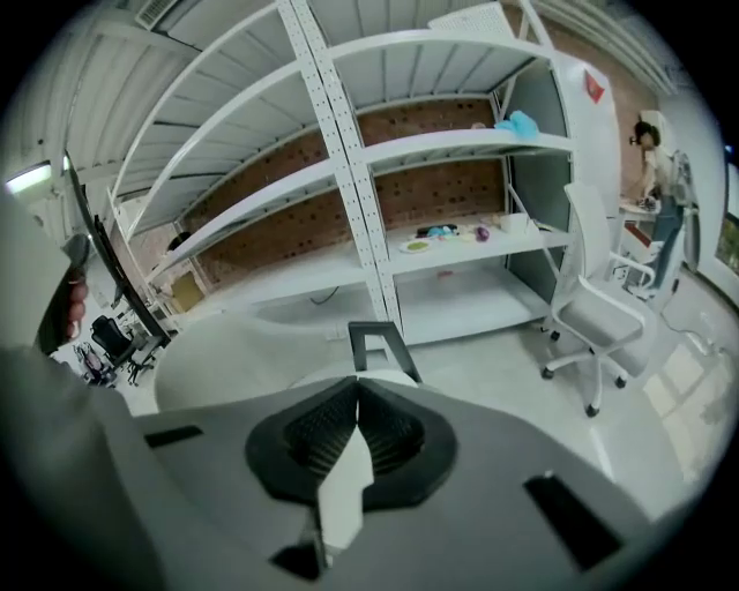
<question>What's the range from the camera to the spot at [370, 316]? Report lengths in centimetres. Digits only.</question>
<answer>113.0</answer>
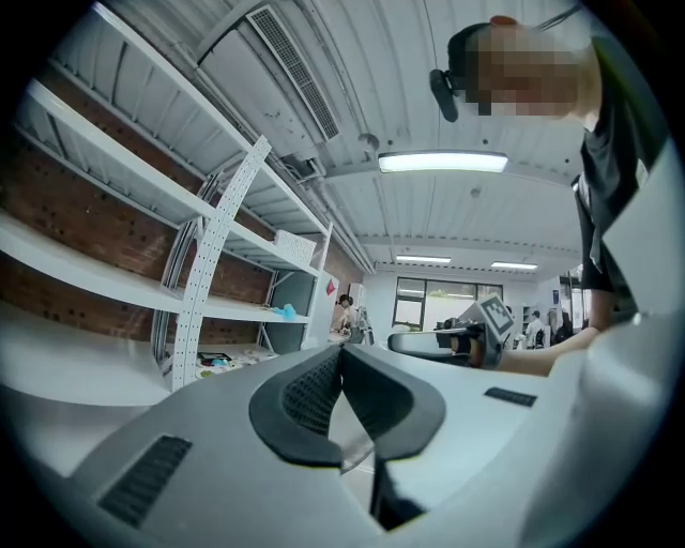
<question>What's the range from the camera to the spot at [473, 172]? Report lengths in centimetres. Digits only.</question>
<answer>145.6</answer>
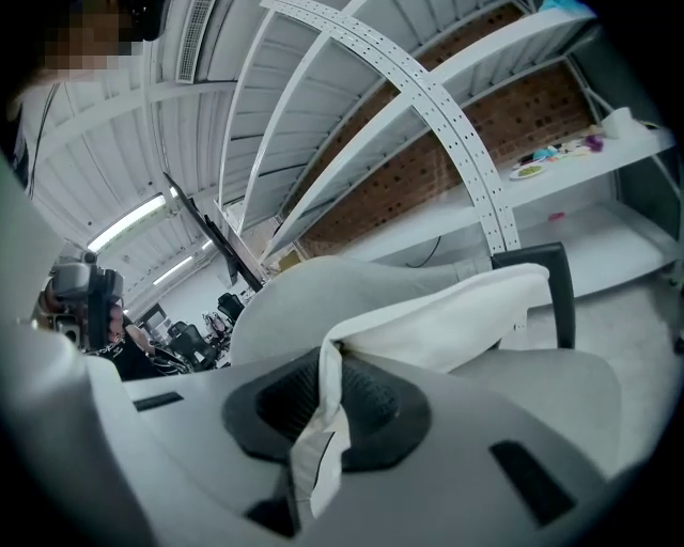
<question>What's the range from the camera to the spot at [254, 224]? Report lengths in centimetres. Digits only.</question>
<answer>181.6</answer>
